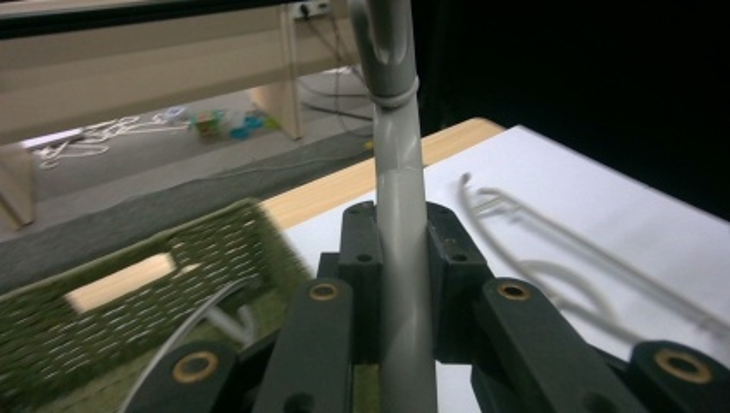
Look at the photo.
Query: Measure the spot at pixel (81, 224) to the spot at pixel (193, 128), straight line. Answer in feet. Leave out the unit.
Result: 2.5
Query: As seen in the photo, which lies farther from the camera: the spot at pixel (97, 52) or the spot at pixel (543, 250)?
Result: spot at pixel (97, 52)
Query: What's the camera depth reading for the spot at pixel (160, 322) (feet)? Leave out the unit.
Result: 1.2
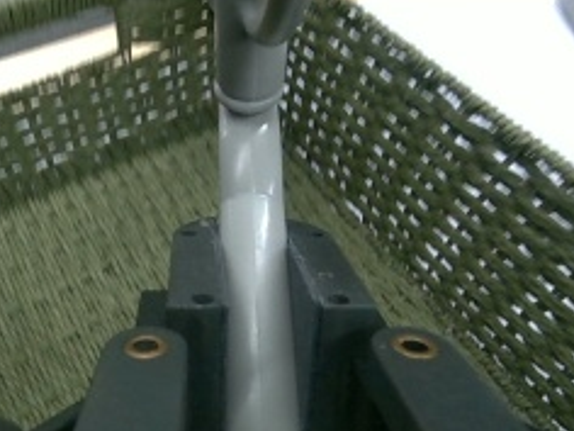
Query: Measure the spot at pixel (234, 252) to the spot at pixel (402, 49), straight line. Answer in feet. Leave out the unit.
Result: 0.6
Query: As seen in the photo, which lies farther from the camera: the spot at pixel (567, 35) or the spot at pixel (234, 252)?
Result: spot at pixel (567, 35)
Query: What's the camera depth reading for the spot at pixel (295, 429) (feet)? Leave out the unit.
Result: 0.3
